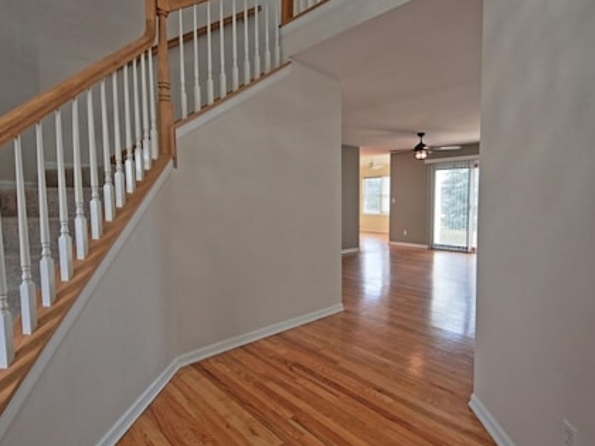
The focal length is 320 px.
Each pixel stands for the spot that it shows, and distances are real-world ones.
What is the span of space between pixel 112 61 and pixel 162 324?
151 centimetres

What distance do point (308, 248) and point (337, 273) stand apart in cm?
51

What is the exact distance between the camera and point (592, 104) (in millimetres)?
937

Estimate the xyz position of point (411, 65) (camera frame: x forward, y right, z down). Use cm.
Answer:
(268, 99, -135)

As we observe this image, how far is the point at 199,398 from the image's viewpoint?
1.98m

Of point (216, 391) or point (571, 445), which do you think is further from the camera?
point (216, 391)

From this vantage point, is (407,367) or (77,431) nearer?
(77,431)

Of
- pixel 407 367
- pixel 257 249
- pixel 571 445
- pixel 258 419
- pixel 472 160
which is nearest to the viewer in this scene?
pixel 571 445

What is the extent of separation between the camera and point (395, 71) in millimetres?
2826

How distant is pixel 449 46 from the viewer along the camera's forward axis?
2.32 metres

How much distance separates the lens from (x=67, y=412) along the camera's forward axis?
4.50 ft

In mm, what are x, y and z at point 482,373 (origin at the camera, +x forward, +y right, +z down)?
(1692, 995, 799)

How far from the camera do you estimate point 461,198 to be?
6.96 meters

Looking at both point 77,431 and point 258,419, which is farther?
point 258,419

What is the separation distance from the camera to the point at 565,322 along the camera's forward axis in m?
1.07

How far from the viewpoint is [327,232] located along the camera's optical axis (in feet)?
10.3

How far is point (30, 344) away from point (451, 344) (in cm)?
258

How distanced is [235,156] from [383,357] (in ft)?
6.05

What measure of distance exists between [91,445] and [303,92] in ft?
8.78

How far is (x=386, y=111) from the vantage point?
13.6 ft

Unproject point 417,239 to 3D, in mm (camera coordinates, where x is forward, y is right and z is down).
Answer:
(7664, 2929, 400)

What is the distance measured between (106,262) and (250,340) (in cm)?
143

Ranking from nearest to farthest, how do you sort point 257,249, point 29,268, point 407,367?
1. point 29,268
2. point 407,367
3. point 257,249
